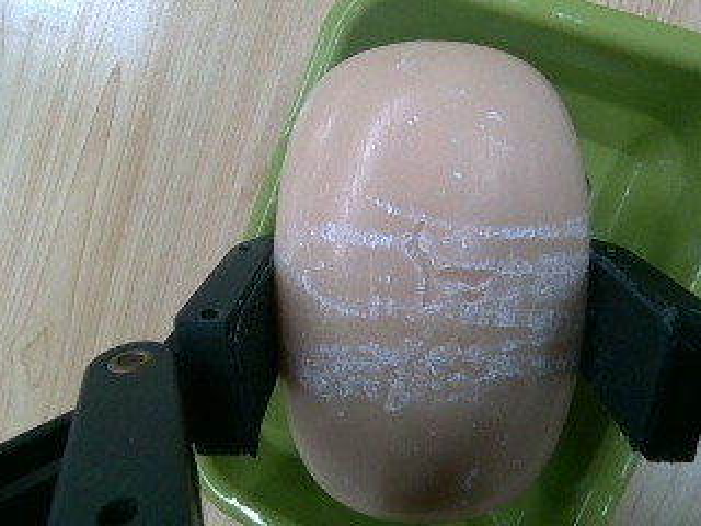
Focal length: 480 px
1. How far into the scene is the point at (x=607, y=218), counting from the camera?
About 4.4 inches.
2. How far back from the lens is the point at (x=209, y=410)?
About 2.6 inches.
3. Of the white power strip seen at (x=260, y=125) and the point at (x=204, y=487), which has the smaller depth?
This photo doesn't show any white power strip.
